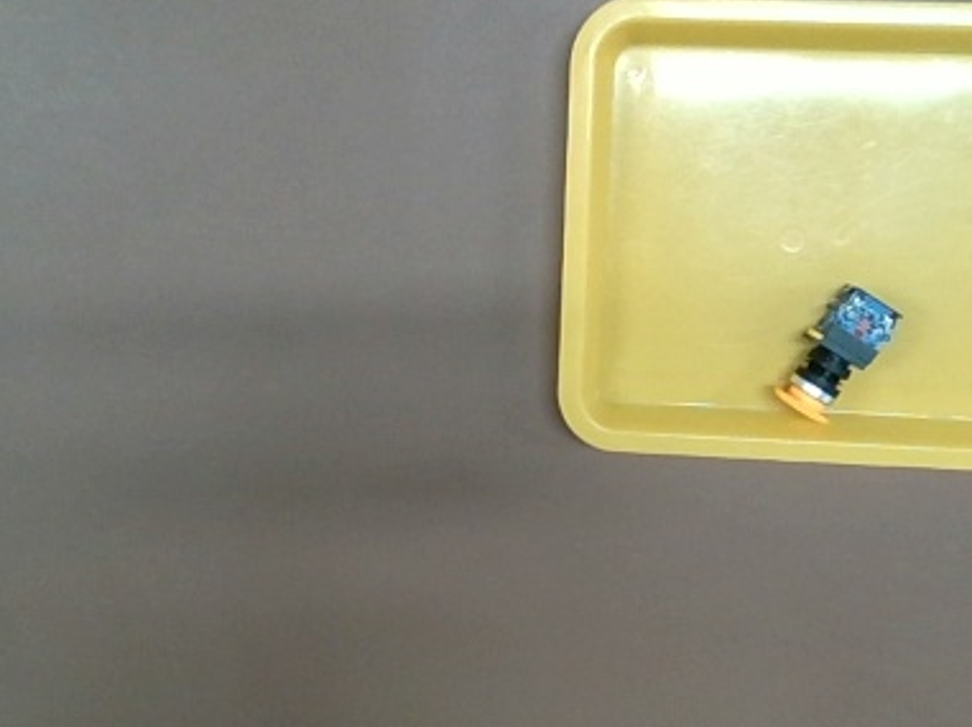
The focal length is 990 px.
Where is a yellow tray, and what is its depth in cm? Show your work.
Position in the image: (774, 154)
Endpoints: (859, 462), (880, 3)
Size in the image = √((880 − 859)² + (462 − 3)²) = 459 px
Real size ≈ 26.2 cm
Depth = focal length × real size ÷ size in the image = 990 × 26.2 ÷ 459 = 56.5 cm
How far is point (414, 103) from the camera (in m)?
0.590
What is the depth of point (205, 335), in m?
0.640
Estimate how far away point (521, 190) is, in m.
0.598
